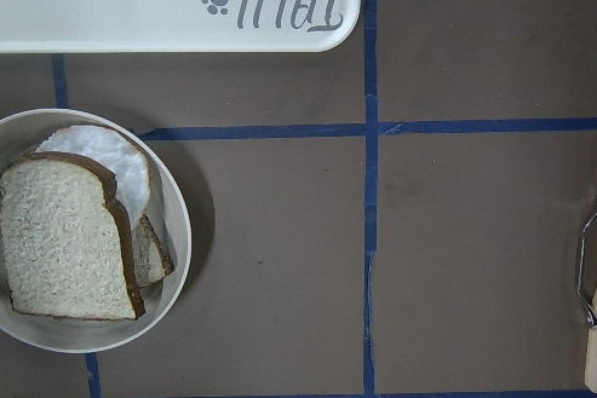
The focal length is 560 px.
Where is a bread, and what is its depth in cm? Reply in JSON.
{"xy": [64, 226], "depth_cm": 43.3}
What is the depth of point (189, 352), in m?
0.493
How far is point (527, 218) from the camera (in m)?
0.464
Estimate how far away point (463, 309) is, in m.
0.482
